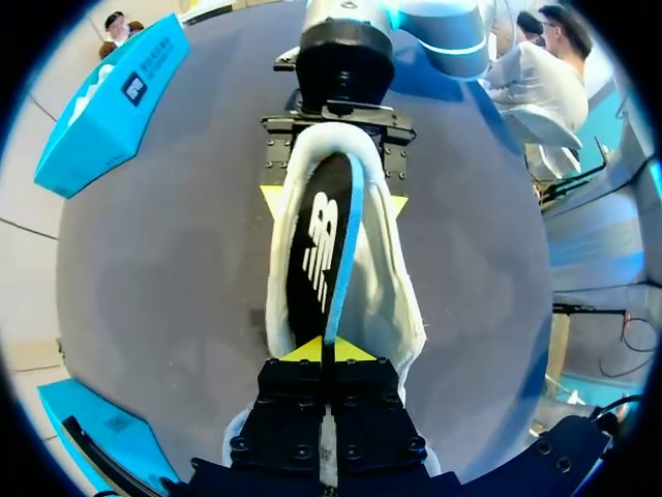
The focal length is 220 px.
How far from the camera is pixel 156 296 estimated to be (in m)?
0.19

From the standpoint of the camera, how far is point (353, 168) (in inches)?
3.61

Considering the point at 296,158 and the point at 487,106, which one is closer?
the point at 296,158

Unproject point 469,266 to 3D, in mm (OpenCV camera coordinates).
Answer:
(156, 15, 209)

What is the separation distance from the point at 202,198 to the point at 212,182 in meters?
0.02

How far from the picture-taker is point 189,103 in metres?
0.23

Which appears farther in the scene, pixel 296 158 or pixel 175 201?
pixel 175 201

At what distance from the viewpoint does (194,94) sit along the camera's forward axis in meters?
0.23

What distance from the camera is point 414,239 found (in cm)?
21.1

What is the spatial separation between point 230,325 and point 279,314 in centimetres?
10.1

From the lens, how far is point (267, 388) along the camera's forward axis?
0.07m

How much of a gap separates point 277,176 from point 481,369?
11.99 inches

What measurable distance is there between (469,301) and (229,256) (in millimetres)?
259

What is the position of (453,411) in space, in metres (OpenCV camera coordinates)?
(0.151, 0.193, 0.182)

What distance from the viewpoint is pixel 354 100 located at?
146mm

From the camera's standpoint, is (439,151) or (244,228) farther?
(439,151)

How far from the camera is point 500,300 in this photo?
205 mm

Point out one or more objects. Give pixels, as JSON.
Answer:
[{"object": "insole", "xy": [316, 250]}]
